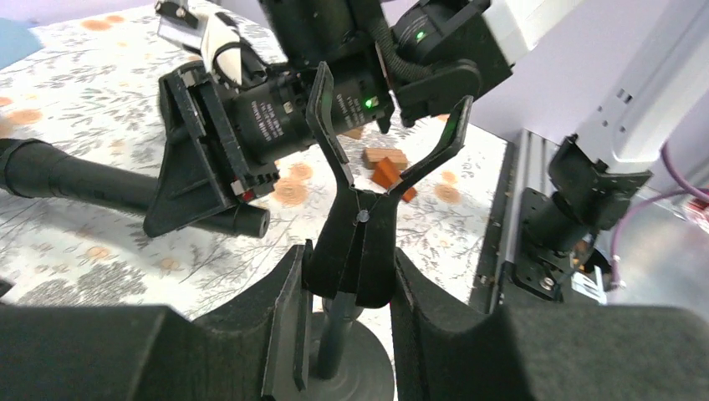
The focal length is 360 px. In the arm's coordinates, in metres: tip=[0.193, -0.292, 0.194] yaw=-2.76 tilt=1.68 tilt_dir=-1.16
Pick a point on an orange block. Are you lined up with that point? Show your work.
Orange block: at (382, 169)
Where the gripper would land if lowered straight down: (293, 399)
Gap right in the picture ≈ 0.076 m
Gap up in the picture ≈ 0.275 m
Picture right, in the arm's axes = (cos(yaw), sin(yaw)) = (cos(-2.76), sin(-2.76)) = (-0.928, -0.372)
Picture up, in the arm's axes = (-sin(yaw), cos(yaw)) = (0.372, -0.928)
Move = gap right * picture right + gap up * picture up = 0.076 * (-0.928, -0.372) + 0.275 * (0.372, -0.928) = (0.032, -0.283) m
New position = tip + move = (0.193, -0.292) + (0.032, -0.283) = (0.225, -0.575) m
Length of the move = sqrt(0.032^2 + (-0.283)^2) = 0.285 m
Lined up (within 0.02 m)? 0.285 >= 0.02, so no
